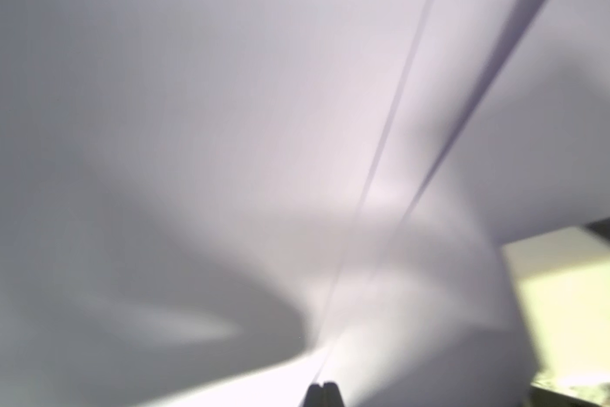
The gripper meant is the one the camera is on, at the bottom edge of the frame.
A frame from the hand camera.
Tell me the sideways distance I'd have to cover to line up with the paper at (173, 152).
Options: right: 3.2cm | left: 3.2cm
left: 3.2cm
